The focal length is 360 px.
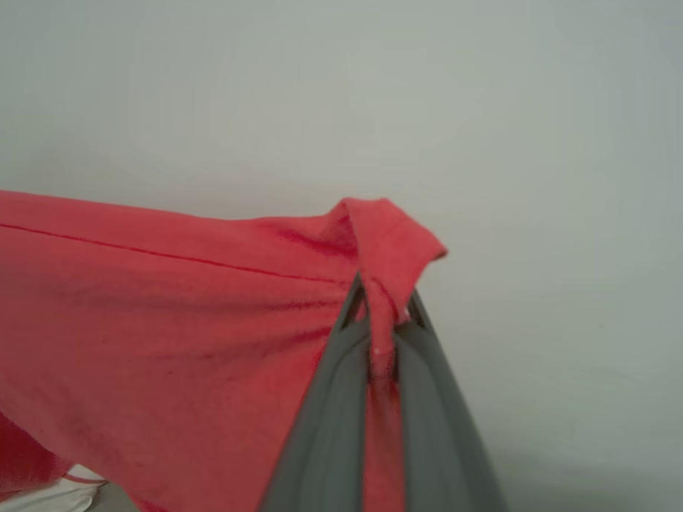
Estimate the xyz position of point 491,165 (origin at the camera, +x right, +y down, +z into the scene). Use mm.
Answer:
(103, -63, 237)

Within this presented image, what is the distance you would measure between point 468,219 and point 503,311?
0.093 m

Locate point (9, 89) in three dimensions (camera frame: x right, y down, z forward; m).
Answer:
(-0.269, -0.135, 0.303)

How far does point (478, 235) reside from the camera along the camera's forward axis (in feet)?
0.871

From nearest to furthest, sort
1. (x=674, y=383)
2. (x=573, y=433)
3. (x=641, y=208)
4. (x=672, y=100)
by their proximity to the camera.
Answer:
(x=672, y=100), (x=641, y=208), (x=674, y=383), (x=573, y=433)

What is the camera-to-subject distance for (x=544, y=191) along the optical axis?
9.31 inches

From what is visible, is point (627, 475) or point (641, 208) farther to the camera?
point (627, 475)

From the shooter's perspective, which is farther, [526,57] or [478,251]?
[478,251]

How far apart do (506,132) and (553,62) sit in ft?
0.153

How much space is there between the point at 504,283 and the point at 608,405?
0.184 meters

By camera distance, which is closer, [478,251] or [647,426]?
[478,251]

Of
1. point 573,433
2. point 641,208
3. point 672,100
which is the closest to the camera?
point 672,100

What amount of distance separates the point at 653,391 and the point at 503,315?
0.559 ft

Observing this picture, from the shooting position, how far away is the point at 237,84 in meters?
0.253

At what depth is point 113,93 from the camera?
28.0 centimetres

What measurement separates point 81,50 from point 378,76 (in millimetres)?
218

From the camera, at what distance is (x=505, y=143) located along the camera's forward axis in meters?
0.227

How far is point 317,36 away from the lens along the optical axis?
0.741 feet

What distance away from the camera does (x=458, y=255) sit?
0.914ft

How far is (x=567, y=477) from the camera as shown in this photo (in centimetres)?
40.0

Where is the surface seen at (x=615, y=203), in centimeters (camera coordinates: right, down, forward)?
(19.0, -3.6, 22.8)

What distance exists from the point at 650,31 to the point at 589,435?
0.374m

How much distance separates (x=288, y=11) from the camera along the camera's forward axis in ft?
0.731
